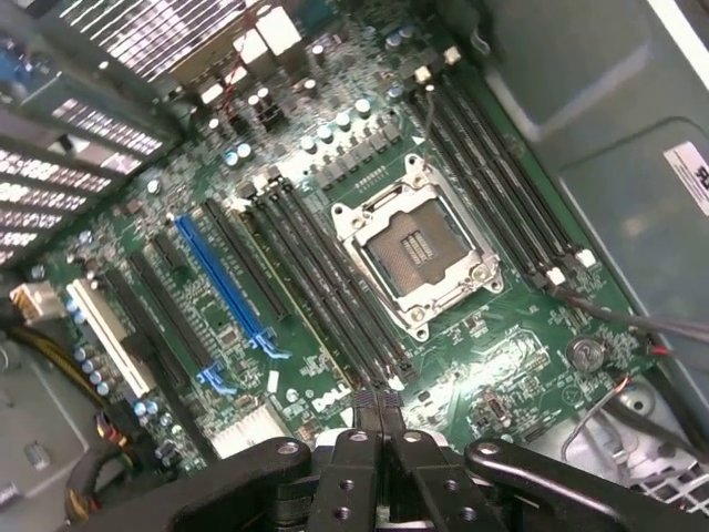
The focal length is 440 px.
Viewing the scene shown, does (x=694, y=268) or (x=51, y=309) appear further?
(x=51, y=309)

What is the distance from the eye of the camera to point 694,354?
24.5 cm

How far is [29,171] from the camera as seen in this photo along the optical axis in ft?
0.728

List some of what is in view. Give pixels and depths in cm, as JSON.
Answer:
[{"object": "silver socket", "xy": [420, 245], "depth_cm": 27.9}]

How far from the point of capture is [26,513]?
0.219 m

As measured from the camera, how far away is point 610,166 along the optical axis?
212 mm

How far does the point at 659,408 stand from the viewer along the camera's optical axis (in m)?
0.292

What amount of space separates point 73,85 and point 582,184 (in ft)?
0.855

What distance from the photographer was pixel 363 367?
0.282 m

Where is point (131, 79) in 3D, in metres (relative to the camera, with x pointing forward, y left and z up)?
(0.236, 0.121, 0.105)

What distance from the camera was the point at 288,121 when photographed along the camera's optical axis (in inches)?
11.12

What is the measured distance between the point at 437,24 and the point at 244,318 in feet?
0.734

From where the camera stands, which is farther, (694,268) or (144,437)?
(144,437)

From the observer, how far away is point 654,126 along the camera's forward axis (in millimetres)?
171

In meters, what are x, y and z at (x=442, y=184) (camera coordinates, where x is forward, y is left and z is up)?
(0.275, -0.056, 0.055)

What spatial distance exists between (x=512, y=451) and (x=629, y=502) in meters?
0.025

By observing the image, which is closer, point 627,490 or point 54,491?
point 627,490

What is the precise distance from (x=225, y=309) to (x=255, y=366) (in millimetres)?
43
